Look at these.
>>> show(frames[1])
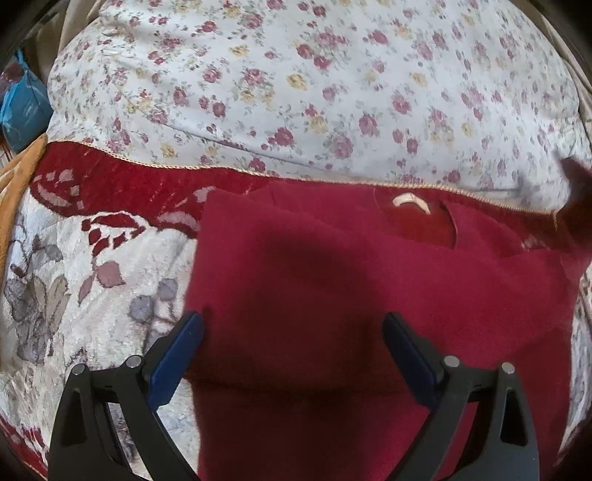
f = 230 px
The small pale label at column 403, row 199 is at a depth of 9.3 inches.
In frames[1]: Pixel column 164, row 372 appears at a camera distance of 2.6 inches.
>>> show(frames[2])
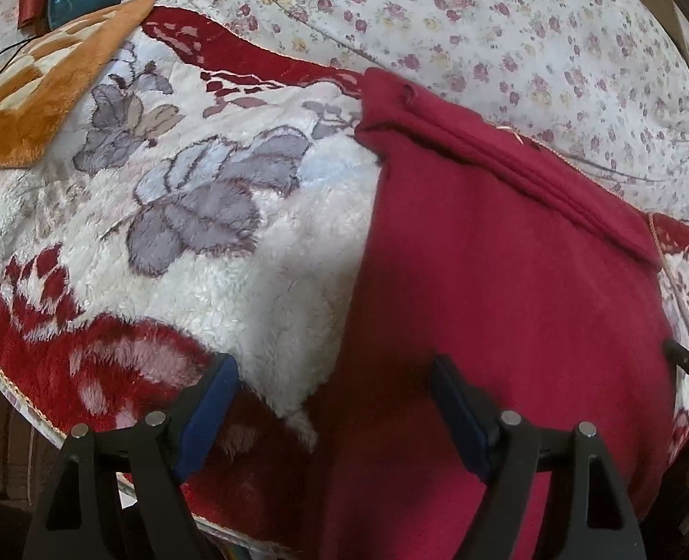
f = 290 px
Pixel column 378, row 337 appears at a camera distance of 4.9 inches.
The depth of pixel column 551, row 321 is 5.7 inches.
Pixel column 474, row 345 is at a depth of 5.1 inches.
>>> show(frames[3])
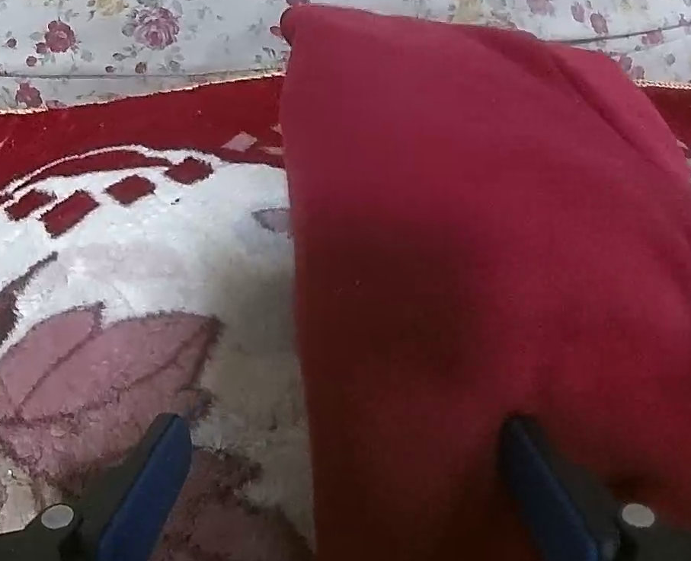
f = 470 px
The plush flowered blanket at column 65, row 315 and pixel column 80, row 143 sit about 5.5 inches from each other.
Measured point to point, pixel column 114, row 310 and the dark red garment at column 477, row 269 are 5.1 inches apart.
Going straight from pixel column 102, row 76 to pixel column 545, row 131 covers 11.6 inches.
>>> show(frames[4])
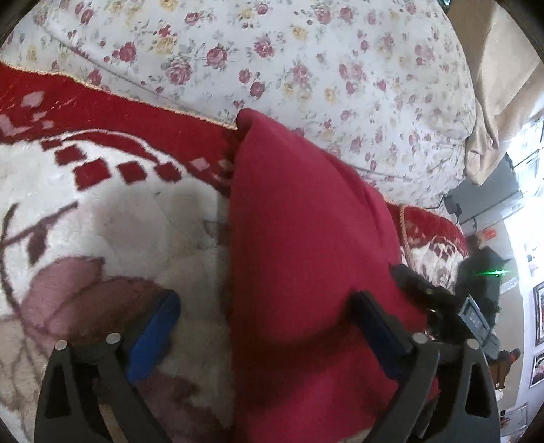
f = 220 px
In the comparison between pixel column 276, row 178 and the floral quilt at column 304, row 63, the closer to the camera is pixel column 276, row 178.
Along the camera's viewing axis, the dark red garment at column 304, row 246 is 4.6 inches out.
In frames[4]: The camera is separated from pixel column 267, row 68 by 8.9 inches.
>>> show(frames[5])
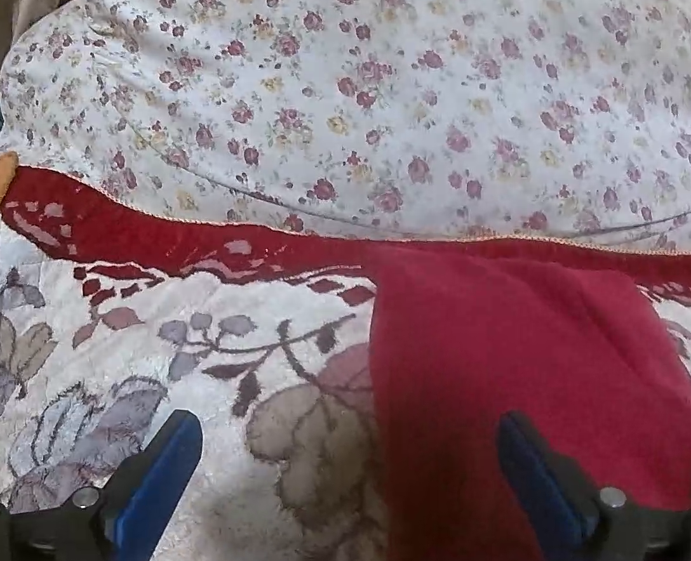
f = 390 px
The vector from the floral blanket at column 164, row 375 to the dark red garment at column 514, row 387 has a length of 8.4 inches.
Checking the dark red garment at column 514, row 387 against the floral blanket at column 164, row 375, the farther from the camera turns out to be the floral blanket.
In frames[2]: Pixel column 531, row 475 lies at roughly 1.8 inches from the camera.
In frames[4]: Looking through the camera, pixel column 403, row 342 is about 2.6 inches away.
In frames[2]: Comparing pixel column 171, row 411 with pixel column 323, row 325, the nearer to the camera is pixel column 171, row 411.
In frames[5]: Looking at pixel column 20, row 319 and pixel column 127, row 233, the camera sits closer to pixel column 20, row 319.
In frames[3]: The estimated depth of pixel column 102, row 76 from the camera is 11.2 inches.
